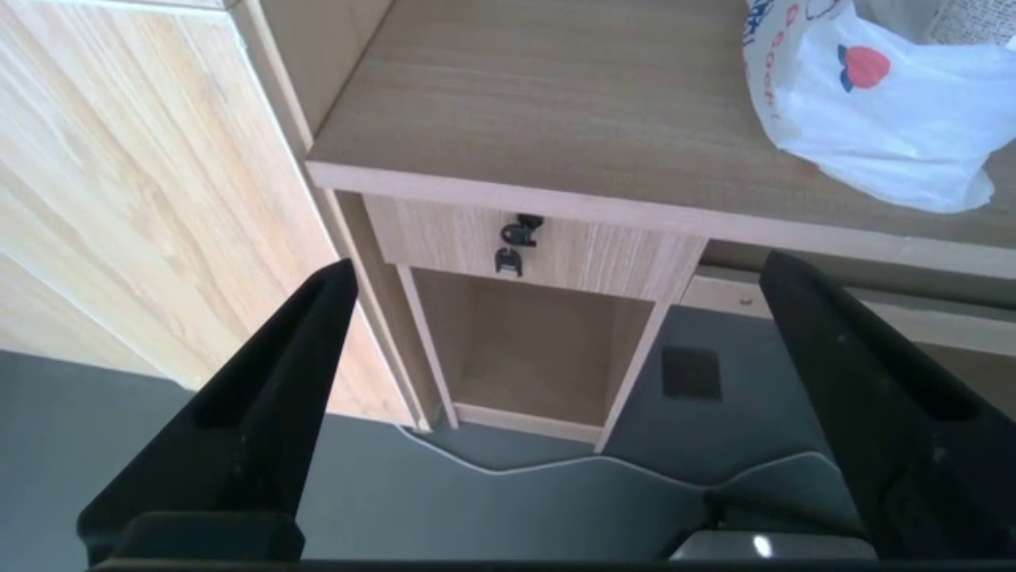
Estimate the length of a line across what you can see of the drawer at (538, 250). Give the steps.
Physical size ~ 25.9 cm
Opposite edges: (374, 229), (681, 269)
Size in pixels = sqrt((681 - 374)**2 + (269 - 229)**2) = 310 px
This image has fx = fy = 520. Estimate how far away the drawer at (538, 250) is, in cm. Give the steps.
Distance = focal length * physical size / size in pixels = 520 * 25.9 / 310 = 43.4 cm
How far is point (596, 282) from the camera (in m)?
0.456
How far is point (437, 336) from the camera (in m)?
0.667
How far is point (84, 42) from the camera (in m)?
0.326
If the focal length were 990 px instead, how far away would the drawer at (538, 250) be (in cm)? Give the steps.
Distance = focal length * physical size / size in pixels = 990 * 25.9 / 310 = 82.7 cm
